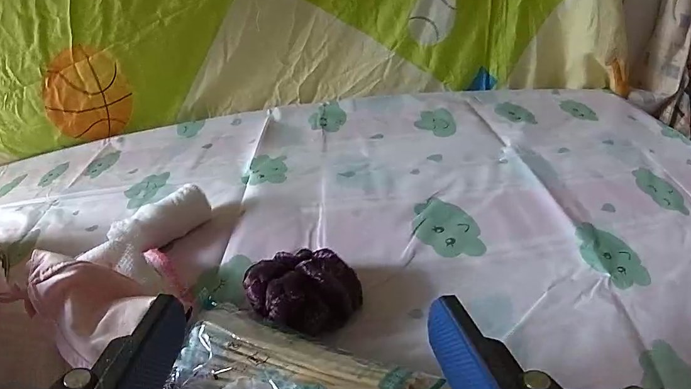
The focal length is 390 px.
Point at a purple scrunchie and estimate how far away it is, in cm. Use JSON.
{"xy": [301, 283], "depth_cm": 18.0}
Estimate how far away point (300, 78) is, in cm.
46.1
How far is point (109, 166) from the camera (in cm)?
42.9
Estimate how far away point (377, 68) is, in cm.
44.5
